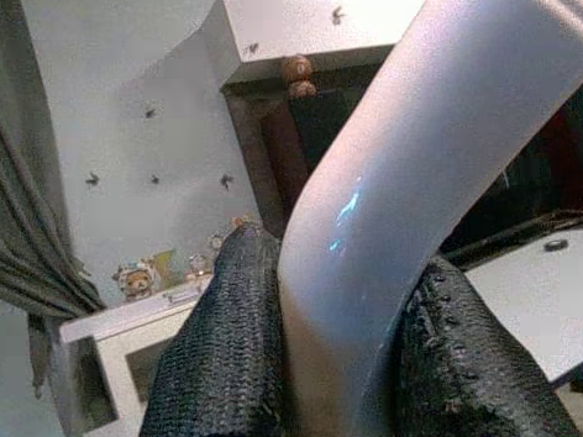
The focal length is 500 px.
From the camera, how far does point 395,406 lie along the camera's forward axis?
0.242 ft

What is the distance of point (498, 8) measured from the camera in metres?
0.063

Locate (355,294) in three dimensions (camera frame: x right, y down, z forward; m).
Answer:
(0.009, 0.010, 0.069)

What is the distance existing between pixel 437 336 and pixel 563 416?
16 millimetres

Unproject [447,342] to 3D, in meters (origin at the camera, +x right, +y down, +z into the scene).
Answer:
(0.020, 0.016, 0.065)

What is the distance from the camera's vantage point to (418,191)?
0.067 metres

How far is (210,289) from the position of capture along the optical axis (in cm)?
7.2

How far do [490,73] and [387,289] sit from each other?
1.23 inches

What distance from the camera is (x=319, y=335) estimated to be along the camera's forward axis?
0.070 m

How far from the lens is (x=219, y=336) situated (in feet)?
0.206

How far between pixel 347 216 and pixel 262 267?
0.016 meters

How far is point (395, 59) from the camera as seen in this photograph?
0.072 metres

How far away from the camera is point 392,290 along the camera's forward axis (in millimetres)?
69

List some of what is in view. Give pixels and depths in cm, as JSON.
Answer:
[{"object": "pale curved handle", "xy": [430, 117], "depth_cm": 6.6}]

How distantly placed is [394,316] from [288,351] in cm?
1.6
